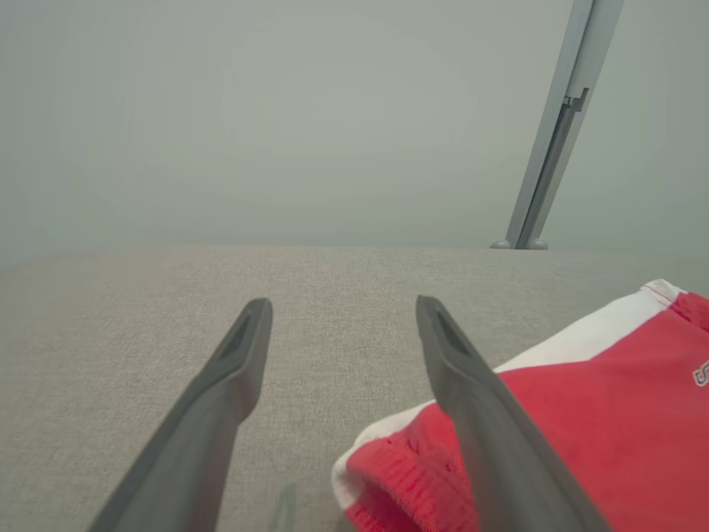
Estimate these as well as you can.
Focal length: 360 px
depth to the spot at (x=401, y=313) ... 26.4 centimeters
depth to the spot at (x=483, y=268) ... 33.5 centimeters
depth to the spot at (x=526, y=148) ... 61.4 centimeters
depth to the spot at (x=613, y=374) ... 19.4 centimeters
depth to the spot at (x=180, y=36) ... 49.7 centimeters
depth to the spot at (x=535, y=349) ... 22.5 centimeters
